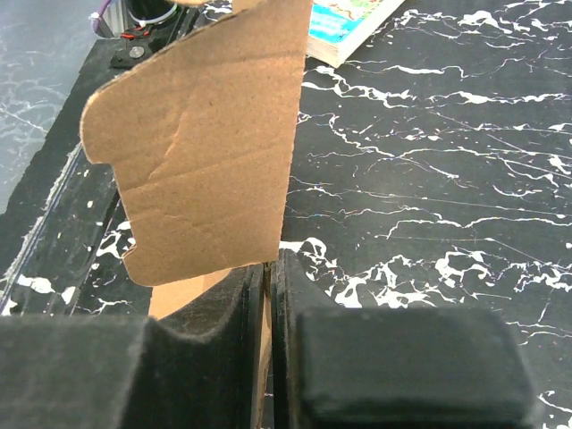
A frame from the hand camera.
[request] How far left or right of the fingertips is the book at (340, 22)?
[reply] Right: 0.075 meters
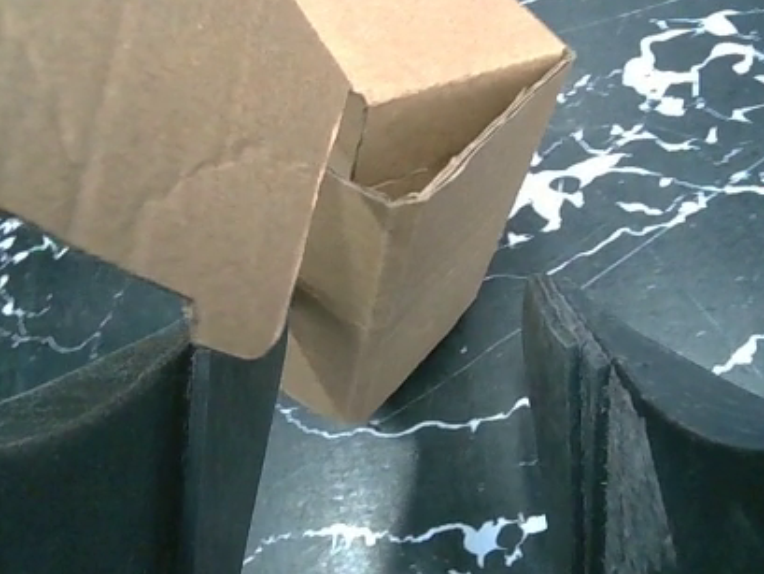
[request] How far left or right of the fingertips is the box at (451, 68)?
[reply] Right: 0.011 meters
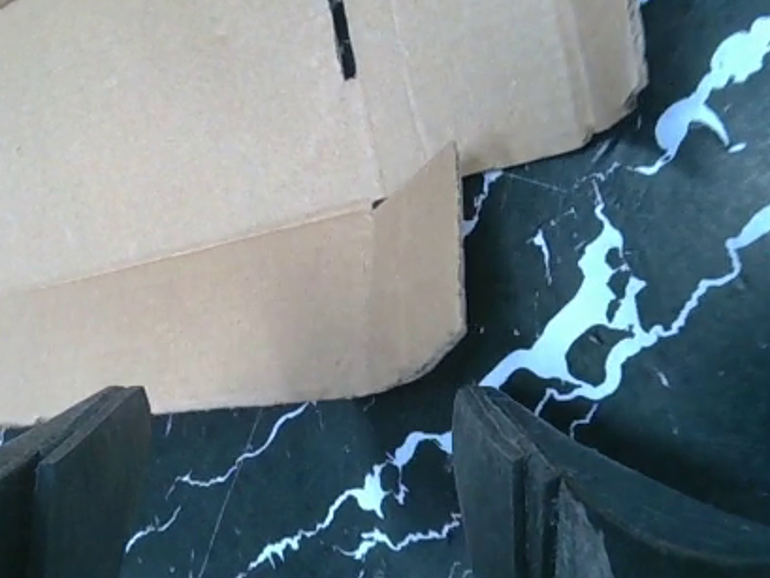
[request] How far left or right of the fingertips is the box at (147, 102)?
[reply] Left: 0.044 meters
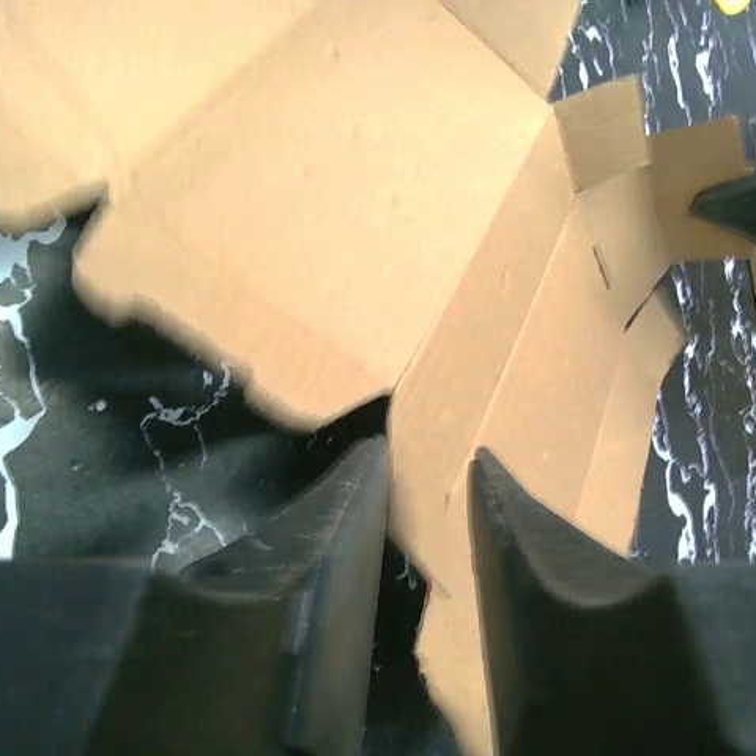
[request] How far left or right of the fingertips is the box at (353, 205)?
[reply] Left: 0.030 meters
